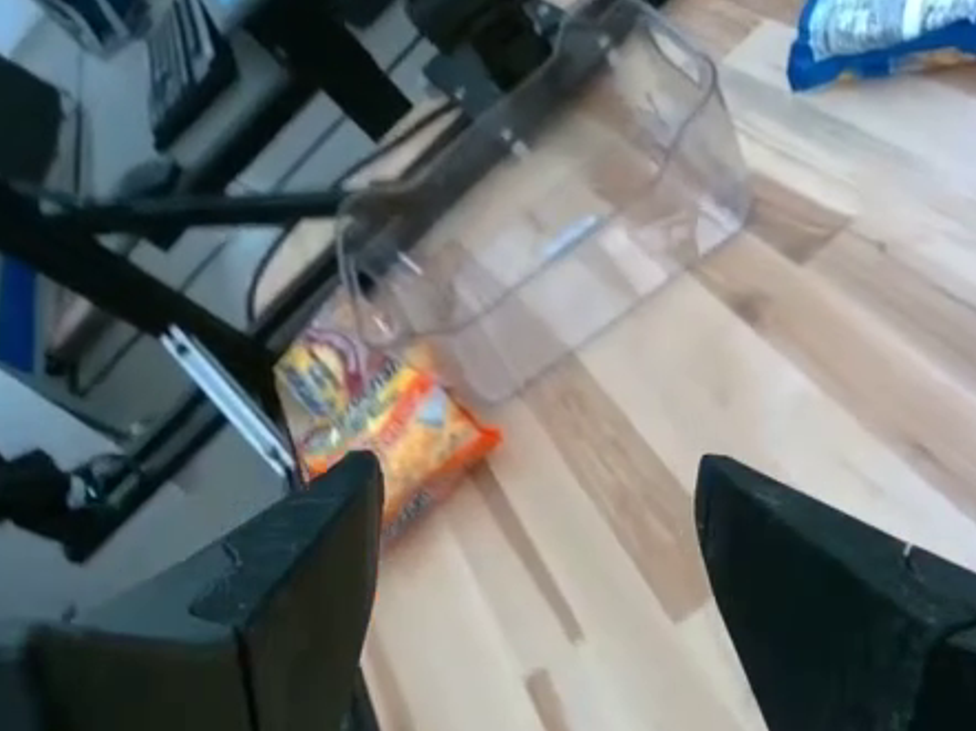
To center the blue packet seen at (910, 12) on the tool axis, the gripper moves 23.2 centimetres right and 10.0 centimetres up.
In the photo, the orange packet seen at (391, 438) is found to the left of the gripper.
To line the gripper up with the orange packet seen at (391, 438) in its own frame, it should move 7.3 centimetres left and 16.5 centimetres down.
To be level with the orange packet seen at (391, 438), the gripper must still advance 34.5 centimetres.
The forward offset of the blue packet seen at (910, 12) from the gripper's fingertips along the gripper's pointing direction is 35.3 centimetres.
